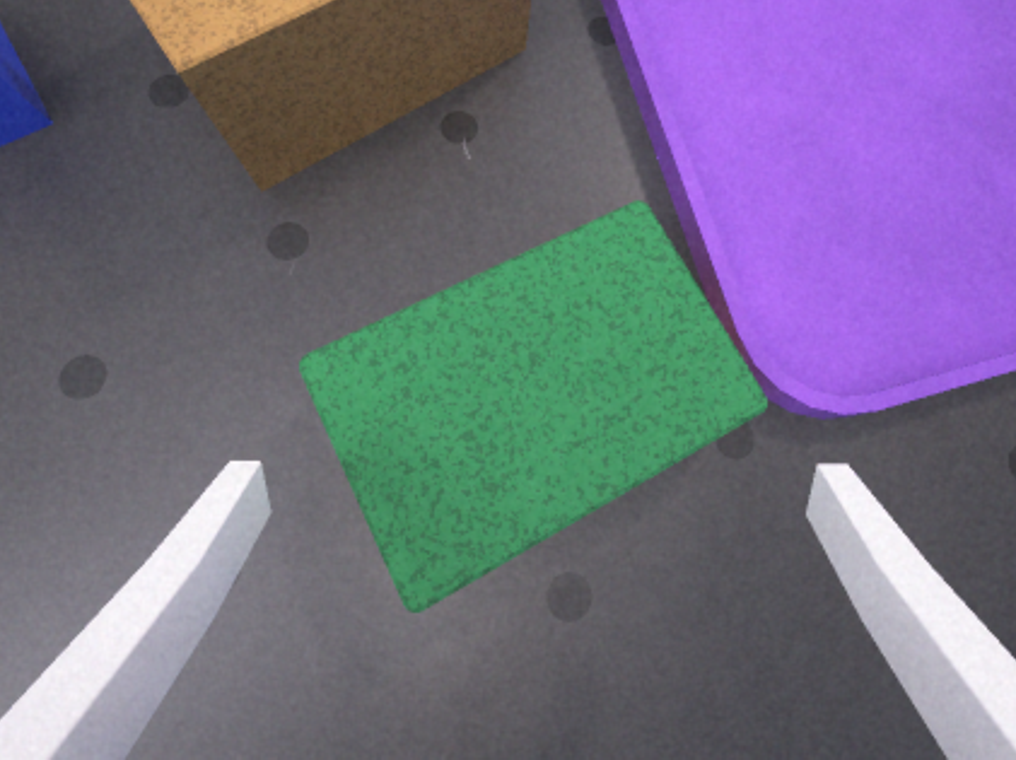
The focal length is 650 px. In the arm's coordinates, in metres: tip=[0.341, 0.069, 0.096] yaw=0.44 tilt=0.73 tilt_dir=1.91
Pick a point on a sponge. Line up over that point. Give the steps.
Sponge: at (527, 399)
Where the gripper would land, going straight down: (528, 490)
Offset right in the picture: about 0.000 m
Offset up in the picture: about 0.019 m
Picture right, in the arm's axes = (cos(yaw), sin(yaw)) = (cos(0.44), sin(0.44)) = (0.905, 0.426)
Picture up, in the arm's axes = (-sin(yaw), cos(yaw)) = (-0.426, 0.905)
Move = offset right * picture right + offset up * picture up = 0.000 * (0.905, 0.426) + 0.019 * (-0.426, 0.905) = (-0.008, 0.017) m
Target = tip + move = (0.341, 0.069) + (-0.008, 0.017) = (0.333, 0.086) m
Distance to move = sqrt((-0.008)^2 + 0.017^2) = 0.019 m
Lined up to begin with (within 0.02 m)? 0.019 < 0.02, so yes
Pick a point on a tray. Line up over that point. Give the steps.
Tray: at (874, 107)
Where the gripper would land, going straight down: (528, 490)
Offset right in the picture: about 0.107 m
Offset up in the picture: about 0.115 m
Picture right, in the arm's axes = (cos(yaw), sin(yaw)) = (cos(0.44), sin(0.44)) = (0.905, 0.426)
Picture up, in the arm's axes = (-sin(yaw), cos(yaw)) = (-0.426, 0.905)
Move = offset right * picture right + offset up * picture up = 0.107 * (0.905, 0.426) + 0.115 * (-0.426, 0.905) = (0.048, 0.150) m
Target = tip + move = (0.341, 0.069) + (0.048, 0.150) = (0.389, 0.219) m
Distance to move = sqrt(0.048^2 + 0.150^2) = 0.157 m
Lined up to begin with (within 0.02 m)? 0.157 >= 0.02, so no
